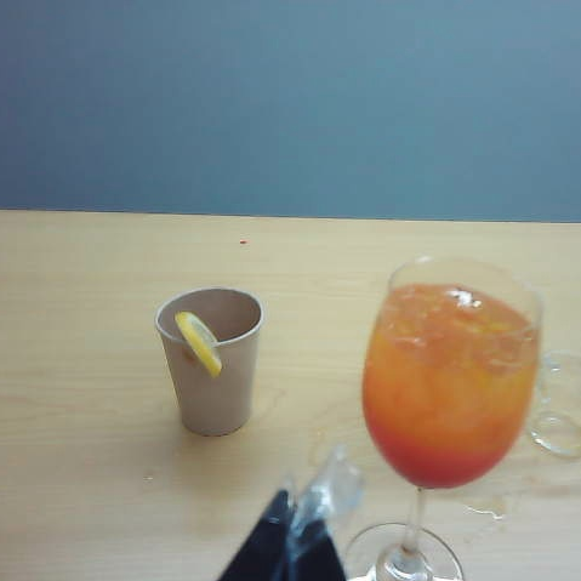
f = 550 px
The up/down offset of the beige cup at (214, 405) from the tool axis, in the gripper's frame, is 183 millimeters down.
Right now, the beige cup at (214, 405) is 315 millimeters from the gripper tips.
